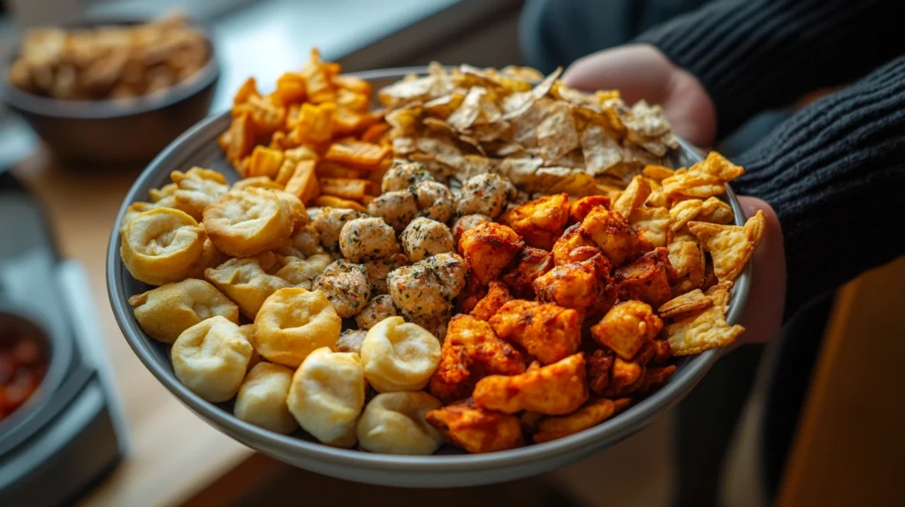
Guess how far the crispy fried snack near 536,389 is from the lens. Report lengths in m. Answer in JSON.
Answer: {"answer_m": 0.552}
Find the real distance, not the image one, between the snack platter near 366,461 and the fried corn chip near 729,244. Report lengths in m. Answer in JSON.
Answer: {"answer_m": 0.229}
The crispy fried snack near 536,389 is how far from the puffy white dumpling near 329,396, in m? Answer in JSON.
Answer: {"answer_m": 0.102}
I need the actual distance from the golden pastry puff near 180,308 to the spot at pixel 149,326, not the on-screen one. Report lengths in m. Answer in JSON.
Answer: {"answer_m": 0.018}
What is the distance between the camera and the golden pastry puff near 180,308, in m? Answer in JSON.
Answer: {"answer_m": 0.593}
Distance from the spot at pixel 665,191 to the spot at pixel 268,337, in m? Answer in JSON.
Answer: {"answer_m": 0.243}
